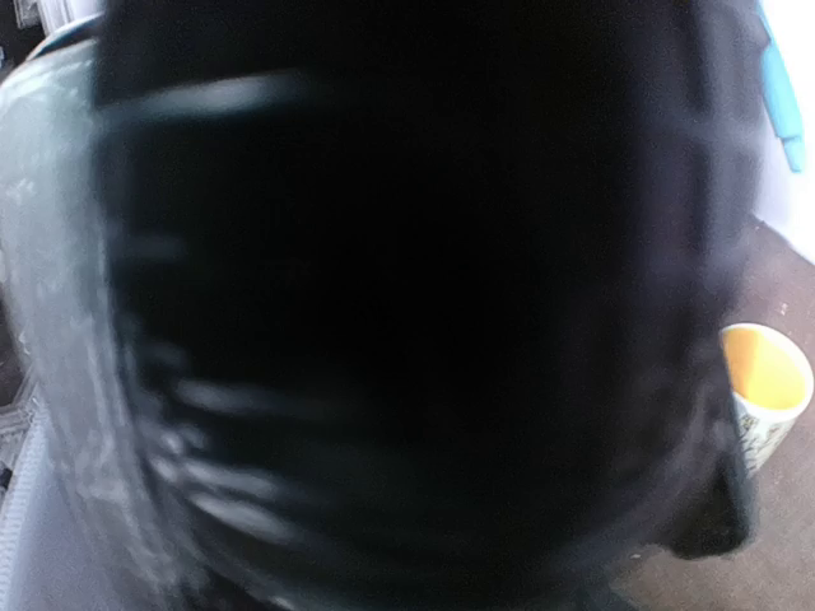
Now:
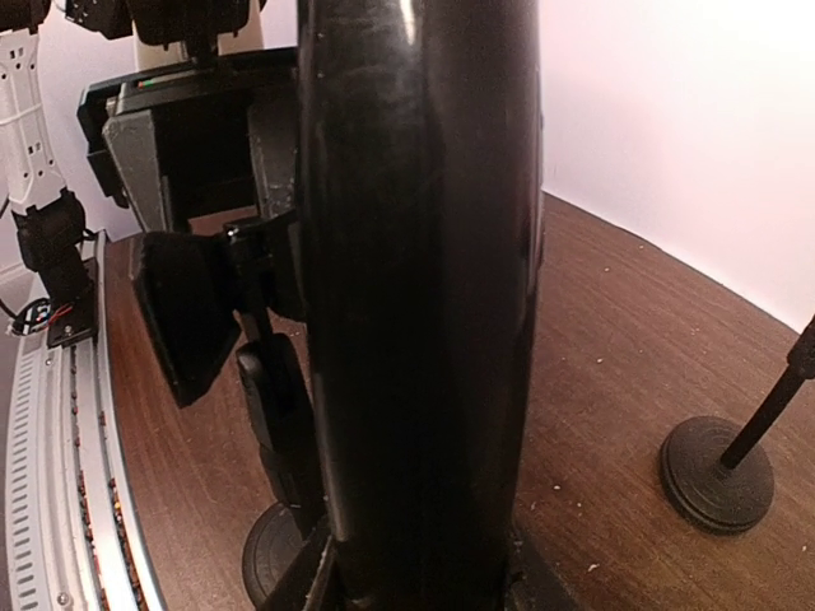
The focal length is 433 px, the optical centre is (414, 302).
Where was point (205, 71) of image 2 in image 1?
moved
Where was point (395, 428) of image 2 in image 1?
moved
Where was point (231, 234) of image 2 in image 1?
moved
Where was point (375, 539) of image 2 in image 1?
moved
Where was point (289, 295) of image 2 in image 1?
moved
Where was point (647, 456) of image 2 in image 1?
out of view
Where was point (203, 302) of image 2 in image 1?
moved
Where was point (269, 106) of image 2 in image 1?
moved
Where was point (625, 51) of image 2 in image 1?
out of view
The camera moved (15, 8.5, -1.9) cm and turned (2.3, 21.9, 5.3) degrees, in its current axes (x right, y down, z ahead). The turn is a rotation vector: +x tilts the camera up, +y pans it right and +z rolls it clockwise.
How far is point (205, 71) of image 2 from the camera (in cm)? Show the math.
Match in image 1: it moved, so can't triangulate
Depth ≈ 13.0 cm
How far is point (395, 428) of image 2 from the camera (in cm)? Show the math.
Match in image 1: it moved, so can't triangulate
Depth ≈ 5.1 cm
